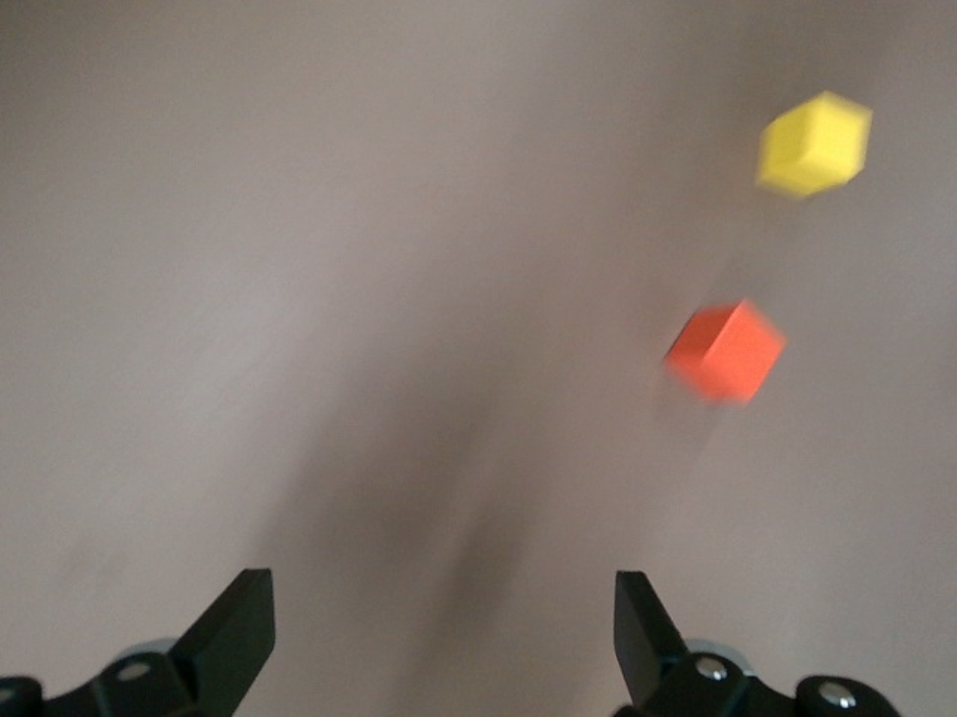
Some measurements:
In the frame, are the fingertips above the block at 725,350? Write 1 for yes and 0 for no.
0
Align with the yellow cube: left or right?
right
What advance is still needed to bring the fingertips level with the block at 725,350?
24.2 cm
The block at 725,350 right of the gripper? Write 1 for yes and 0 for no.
1
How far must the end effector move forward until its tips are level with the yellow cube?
28.9 cm
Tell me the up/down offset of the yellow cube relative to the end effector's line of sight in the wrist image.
20.4 cm up
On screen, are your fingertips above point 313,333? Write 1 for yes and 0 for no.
0
